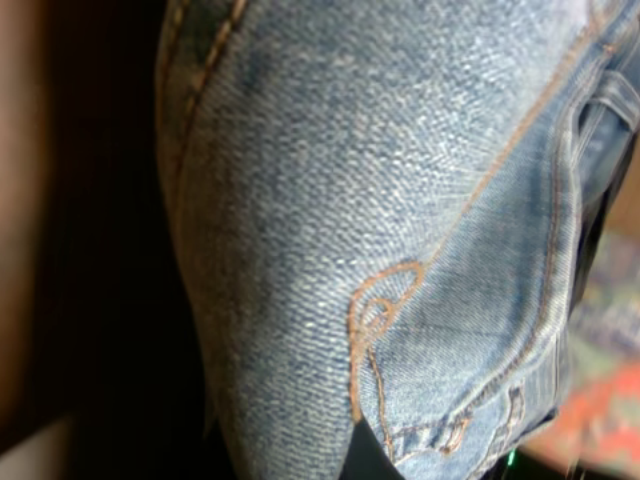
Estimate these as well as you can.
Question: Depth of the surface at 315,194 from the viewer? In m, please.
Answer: 0.065 metres

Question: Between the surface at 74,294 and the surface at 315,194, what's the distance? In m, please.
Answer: 0.048 metres

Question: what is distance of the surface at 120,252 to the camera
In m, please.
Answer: 0.080 metres

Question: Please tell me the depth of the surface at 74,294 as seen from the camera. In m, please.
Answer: 0.075 metres

